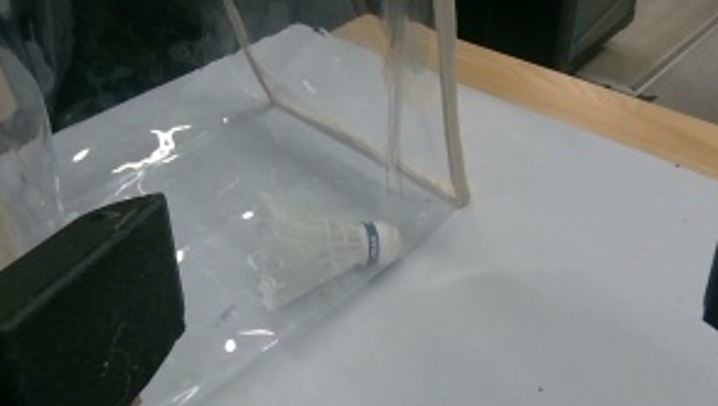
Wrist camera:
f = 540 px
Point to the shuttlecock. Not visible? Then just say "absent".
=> <318, 252>
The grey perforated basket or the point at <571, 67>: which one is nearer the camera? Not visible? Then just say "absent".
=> absent
